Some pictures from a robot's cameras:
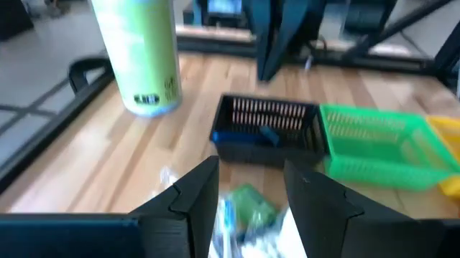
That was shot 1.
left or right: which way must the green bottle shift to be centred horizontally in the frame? right
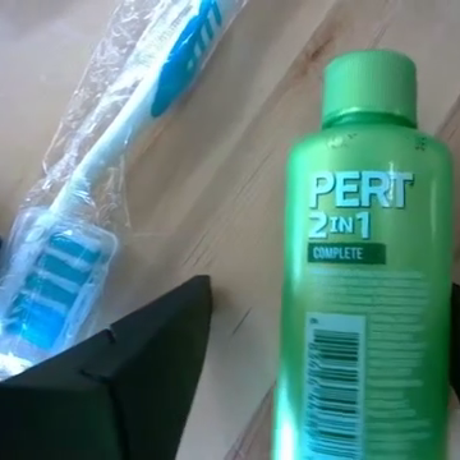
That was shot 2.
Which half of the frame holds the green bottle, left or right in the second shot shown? right
